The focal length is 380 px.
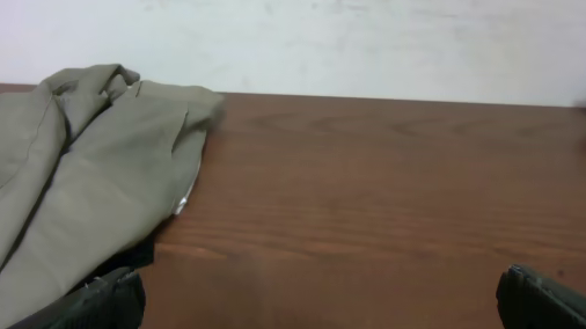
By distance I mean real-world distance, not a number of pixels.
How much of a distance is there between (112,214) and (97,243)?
0.028 m

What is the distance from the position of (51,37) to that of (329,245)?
0.517 metres

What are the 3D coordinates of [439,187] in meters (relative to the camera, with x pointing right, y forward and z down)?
(0.165, 0.412, 0.025)

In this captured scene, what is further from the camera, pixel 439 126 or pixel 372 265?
pixel 439 126

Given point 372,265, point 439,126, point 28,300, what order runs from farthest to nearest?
point 439,126 → point 372,265 → point 28,300

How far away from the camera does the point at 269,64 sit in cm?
58.8

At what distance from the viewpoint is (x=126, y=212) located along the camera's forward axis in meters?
0.302

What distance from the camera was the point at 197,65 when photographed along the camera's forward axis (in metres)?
0.590

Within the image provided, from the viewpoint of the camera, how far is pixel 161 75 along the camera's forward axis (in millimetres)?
598

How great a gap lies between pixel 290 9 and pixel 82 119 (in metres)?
0.318

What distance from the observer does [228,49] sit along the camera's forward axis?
575mm

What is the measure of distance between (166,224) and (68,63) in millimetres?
387

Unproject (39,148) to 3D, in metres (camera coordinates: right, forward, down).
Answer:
(-0.196, 0.307, -0.012)

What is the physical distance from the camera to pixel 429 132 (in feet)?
1.699

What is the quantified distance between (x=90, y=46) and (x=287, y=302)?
1.636 ft

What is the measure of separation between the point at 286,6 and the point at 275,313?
1.403ft

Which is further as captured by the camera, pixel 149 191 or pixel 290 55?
pixel 290 55

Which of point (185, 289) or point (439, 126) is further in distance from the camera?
point (439, 126)

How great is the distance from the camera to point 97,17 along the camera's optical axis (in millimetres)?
552

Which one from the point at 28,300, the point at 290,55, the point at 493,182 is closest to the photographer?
the point at 28,300

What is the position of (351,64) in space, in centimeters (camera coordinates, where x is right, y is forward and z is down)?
(9.4, 58.6, -15.9)

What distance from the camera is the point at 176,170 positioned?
0.387m

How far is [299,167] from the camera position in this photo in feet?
1.424
